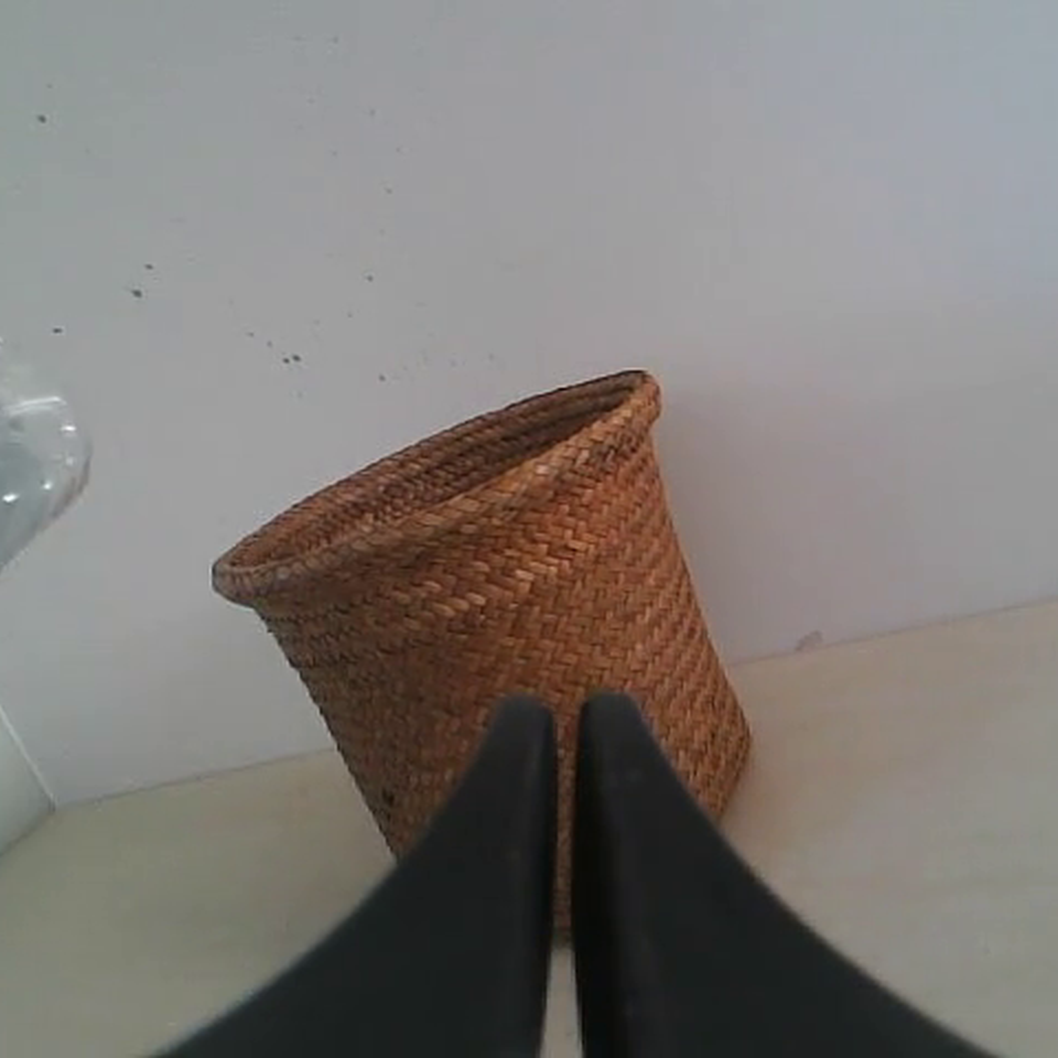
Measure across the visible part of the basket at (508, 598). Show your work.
Real span: about 21.5 cm
Edge pixels: (348, 772), (681, 548)
Span in pixels = sqrt((681 - 348)^2 + (772 - 548)^2) = 401 px
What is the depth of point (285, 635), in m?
0.550
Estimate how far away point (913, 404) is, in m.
0.669
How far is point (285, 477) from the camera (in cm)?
84.3
